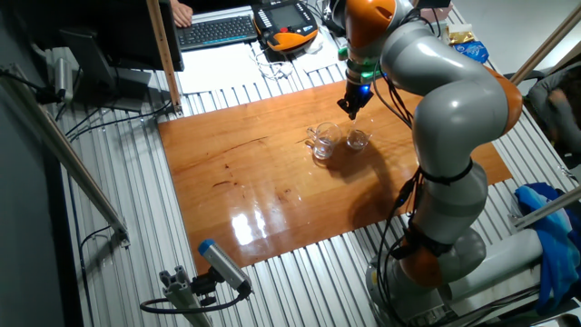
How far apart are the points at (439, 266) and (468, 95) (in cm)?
40.1
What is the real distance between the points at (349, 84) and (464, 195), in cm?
51.0
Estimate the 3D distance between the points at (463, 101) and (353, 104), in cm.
53.8
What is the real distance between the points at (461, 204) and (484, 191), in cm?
5.5
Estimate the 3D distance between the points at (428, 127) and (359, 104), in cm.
53.5
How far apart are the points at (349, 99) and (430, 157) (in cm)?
49.4
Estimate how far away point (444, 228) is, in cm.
90.3
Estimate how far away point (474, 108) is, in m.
0.753
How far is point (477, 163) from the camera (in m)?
0.851
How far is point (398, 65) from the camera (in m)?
0.896
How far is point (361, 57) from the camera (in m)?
1.115
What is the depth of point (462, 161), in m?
0.804
